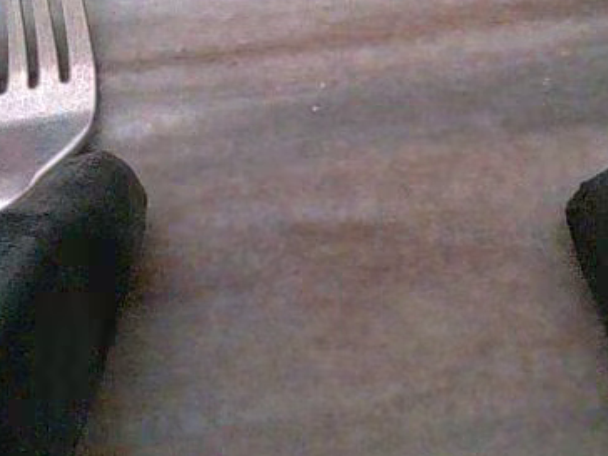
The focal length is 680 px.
depth at the spot at pixel (416, 263) ... 10 centimeters
dist the spot at pixel (416, 263) to the spot at pixel (65, 141) ... 6 centimeters
3D distance between the spot at pixel (577, 226) and the spot at pixel (12, 236) ... 8 centimeters
true distance the spot at pixel (590, 418) to the spot at pixel (5, 79) ... 11 centimeters
depth reading for the spot at pixel (590, 418) ... 9 centimeters
range offset the spot at pixel (5, 79) behind the spot at pixel (577, 226) ... 2 centimeters
the spot at pixel (174, 363) depth ... 9 centimeters
depth reading for the spot at pixel (65, 141) ... 11 centimeters
